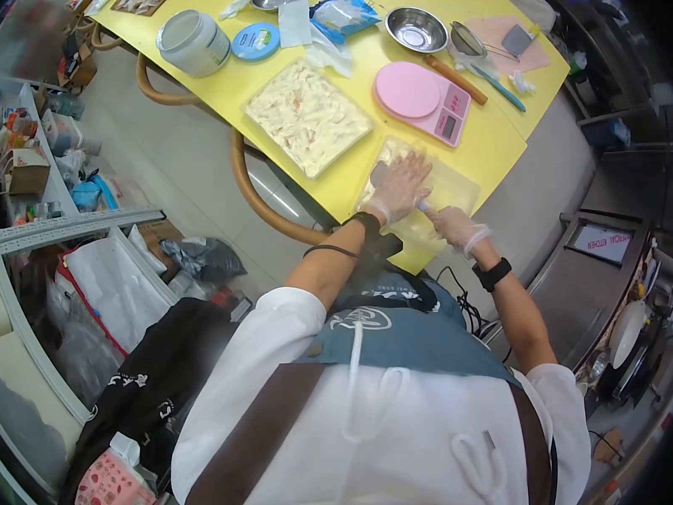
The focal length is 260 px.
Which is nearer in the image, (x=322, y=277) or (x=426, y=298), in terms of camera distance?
(x=322, y=277)

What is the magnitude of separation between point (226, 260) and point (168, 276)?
1.068 feet

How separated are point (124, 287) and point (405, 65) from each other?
1194mm

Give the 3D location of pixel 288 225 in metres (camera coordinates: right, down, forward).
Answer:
(-0.109, -0.062, 0.582)

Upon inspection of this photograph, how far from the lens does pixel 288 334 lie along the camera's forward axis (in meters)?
0.222

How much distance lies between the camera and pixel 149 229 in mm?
1125

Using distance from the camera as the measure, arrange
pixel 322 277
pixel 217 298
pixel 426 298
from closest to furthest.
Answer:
pixel 322 277 → pixel 426 298 → pixel 217 298

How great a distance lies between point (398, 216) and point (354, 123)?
0.211 metres

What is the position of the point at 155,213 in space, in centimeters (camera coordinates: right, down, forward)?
(-106.7, -23.6, 125.2)

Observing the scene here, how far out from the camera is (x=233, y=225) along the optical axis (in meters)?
1.363

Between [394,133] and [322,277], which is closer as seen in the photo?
[322,277]

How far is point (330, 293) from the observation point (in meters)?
0.342

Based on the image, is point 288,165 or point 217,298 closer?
point 288,165

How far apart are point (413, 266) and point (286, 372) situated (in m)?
0.434

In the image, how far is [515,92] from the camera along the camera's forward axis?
470 millimetres

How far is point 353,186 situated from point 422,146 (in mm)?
169

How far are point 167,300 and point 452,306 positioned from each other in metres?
1.026

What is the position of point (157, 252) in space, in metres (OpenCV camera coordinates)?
(-0.888, -0.001, 1.069)

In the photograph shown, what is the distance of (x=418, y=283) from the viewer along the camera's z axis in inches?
16.88

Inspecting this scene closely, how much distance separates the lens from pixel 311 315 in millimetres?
260

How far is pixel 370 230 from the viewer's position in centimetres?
42.7

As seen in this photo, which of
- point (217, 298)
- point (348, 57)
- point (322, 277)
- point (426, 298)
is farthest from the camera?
point (217, 298)

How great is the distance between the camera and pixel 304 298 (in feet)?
0.907
